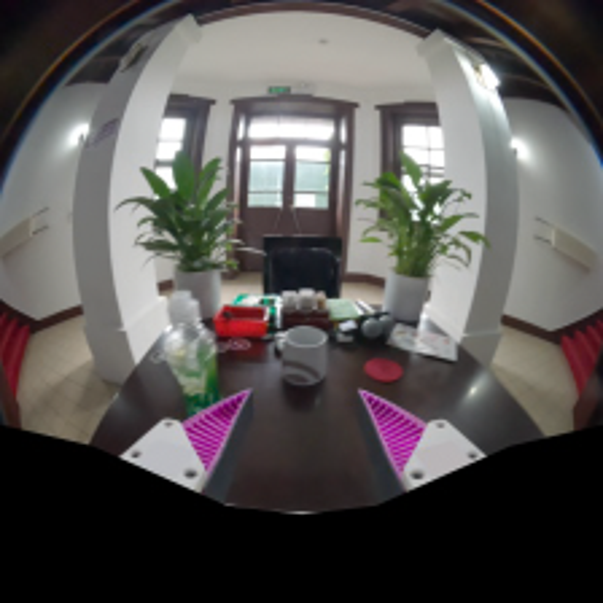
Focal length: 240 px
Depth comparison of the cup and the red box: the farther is the red box.
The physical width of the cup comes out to 8.9 cm.
